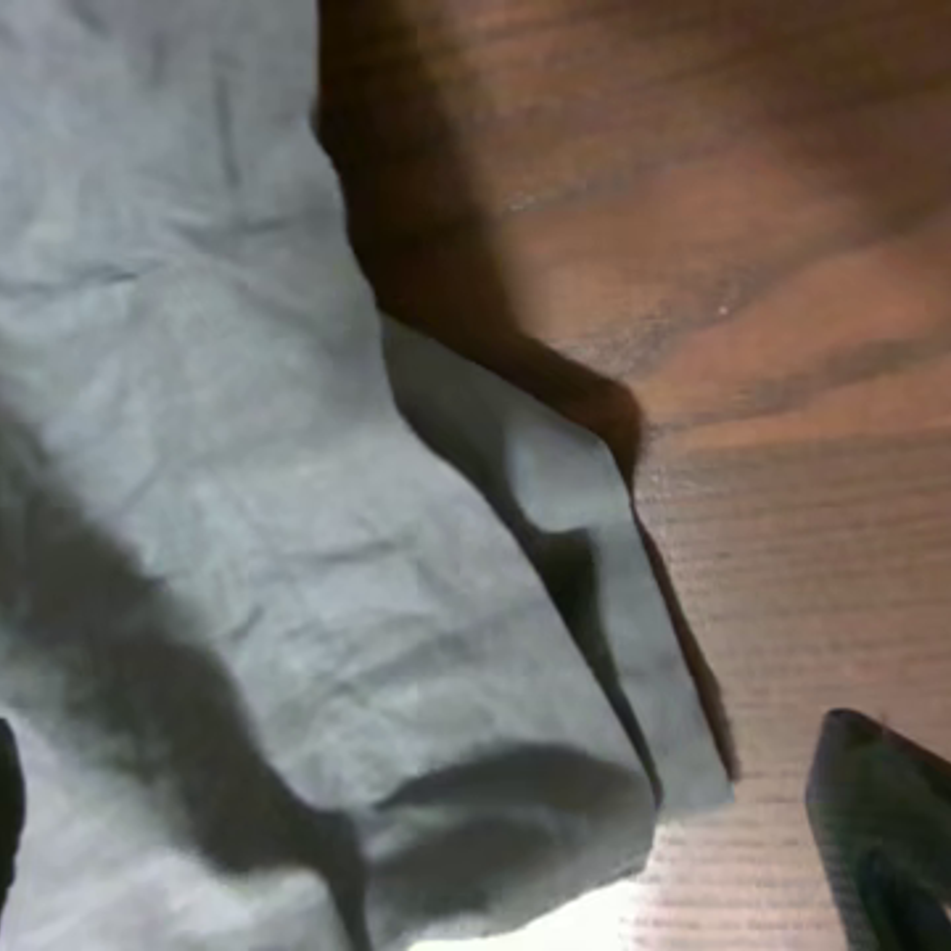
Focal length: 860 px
**What's the remaining forward stroke to the grey cloth located at [14, 471]? Use a full sentence.**
The fingertips would draw level with the grey cloth located at [14, 471] after a forward move of 4.8 in.

**Quick one: lateral offset from the jaws to the grey cloth located at [14, 471]? Use a full sentence.**
The left/right displacement of the grey cloth located at [14, 471] relative to the tool tip is 3.9 in left.

